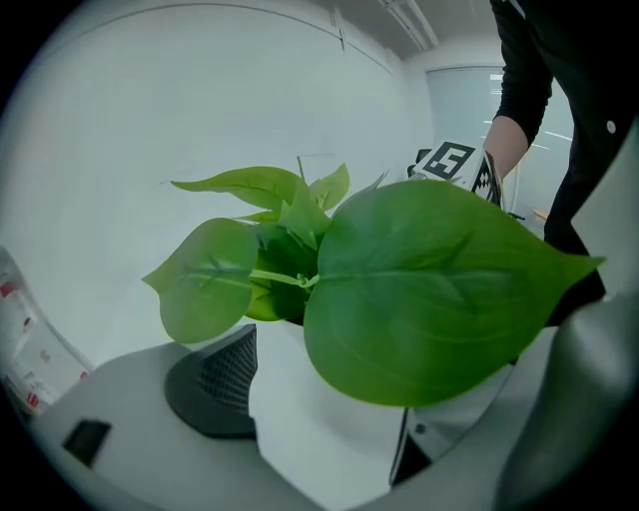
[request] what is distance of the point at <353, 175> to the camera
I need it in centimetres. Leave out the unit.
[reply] 113.9
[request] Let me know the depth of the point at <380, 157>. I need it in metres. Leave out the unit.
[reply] 1.298
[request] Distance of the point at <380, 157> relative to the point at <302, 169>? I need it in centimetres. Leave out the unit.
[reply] 95.8
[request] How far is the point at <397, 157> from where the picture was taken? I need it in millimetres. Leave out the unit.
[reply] 1490
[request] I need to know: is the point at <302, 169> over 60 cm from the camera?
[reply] yes
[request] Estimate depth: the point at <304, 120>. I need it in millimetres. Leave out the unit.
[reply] 736
